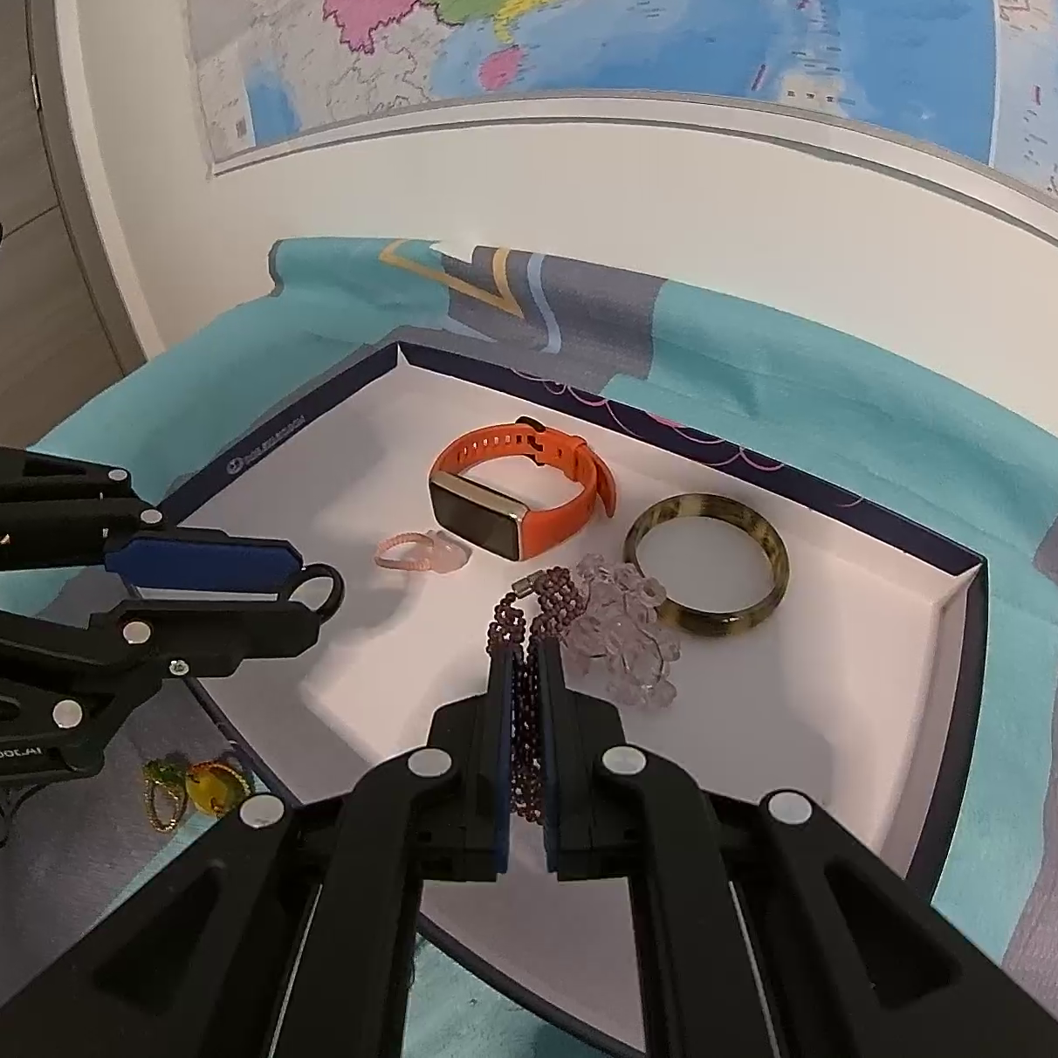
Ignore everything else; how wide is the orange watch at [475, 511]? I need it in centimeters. Probably around 6.6 cm.
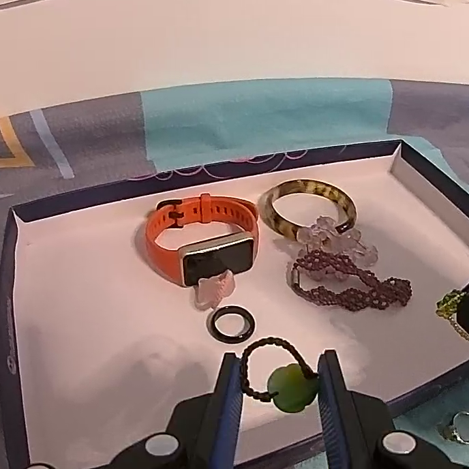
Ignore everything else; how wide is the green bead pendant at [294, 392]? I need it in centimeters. Probably around 1.5 cm.
